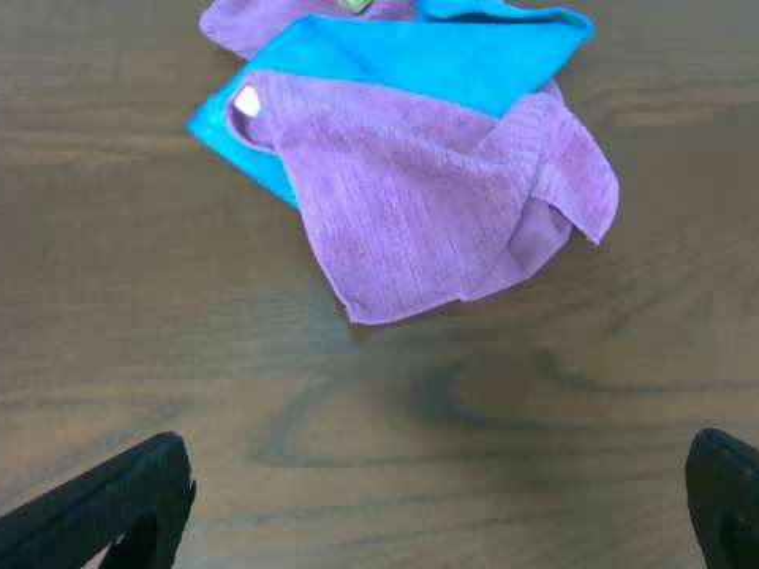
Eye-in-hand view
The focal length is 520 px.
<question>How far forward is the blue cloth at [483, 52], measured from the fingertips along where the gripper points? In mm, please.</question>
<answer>351 mm</answer>
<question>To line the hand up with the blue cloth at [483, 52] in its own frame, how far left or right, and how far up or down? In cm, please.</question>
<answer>3.7 cm to the right and 6.8 cm up</answer>
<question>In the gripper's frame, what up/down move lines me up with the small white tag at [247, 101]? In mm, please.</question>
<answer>37 mm up</answer>
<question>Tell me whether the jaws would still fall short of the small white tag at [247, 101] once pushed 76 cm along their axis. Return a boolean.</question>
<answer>false</answer>
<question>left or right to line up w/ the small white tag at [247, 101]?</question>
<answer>left</answer>
